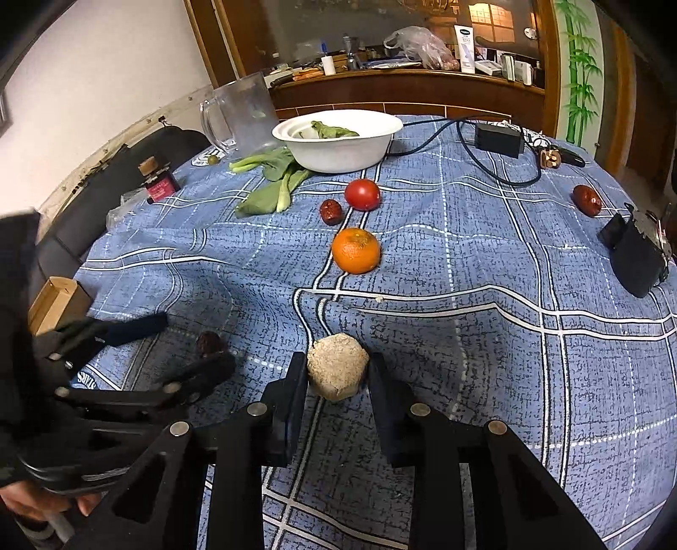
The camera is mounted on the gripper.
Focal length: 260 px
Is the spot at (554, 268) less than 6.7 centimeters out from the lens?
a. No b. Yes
a.
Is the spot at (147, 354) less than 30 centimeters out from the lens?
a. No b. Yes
b.
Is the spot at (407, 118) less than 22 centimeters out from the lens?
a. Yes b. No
b.
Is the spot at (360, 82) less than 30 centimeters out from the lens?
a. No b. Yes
a.
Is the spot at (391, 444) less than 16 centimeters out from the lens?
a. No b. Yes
b.
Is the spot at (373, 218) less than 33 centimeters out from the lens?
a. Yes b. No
a.
